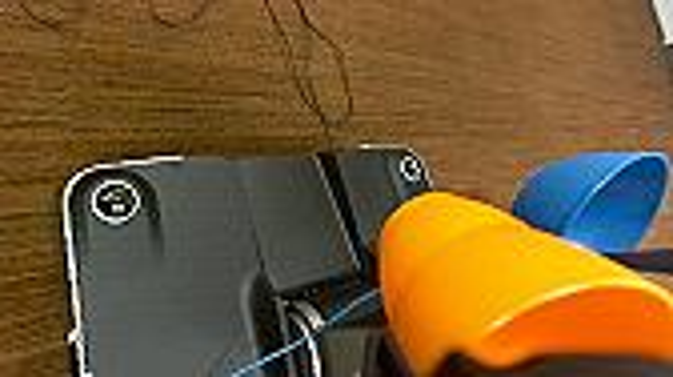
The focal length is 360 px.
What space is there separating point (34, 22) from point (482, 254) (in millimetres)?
918

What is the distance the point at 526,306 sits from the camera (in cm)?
12.1

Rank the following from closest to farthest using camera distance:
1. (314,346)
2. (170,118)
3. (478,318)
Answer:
(478,318) → (314,346) → (170,118)

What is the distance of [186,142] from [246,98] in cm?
17.0

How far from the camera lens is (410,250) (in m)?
0.165

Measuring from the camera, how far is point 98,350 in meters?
0.417

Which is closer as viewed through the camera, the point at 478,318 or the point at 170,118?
the point at 478,318

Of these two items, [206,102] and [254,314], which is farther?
[206,102]

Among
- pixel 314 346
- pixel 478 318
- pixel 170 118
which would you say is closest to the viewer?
pixel 478 318

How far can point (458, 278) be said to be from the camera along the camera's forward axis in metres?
0.142

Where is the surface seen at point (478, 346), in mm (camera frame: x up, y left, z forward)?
(-55, -49, 125)

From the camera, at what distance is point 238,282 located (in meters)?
0.503

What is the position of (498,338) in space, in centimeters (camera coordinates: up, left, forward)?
(-5.6, -6.0, 13.4)

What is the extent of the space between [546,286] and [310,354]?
0.376 m

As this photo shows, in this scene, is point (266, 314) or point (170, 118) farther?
point (170, 118)

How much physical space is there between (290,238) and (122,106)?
434 mm

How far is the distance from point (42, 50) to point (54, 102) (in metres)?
0.130

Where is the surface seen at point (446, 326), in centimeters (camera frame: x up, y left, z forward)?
(-5.1, -4.1, 13.4)

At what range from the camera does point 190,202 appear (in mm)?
512

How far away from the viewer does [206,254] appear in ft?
1.635

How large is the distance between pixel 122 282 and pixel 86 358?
0.087 meters

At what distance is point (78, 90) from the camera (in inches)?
27.32

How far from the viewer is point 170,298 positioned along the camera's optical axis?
0.464 m
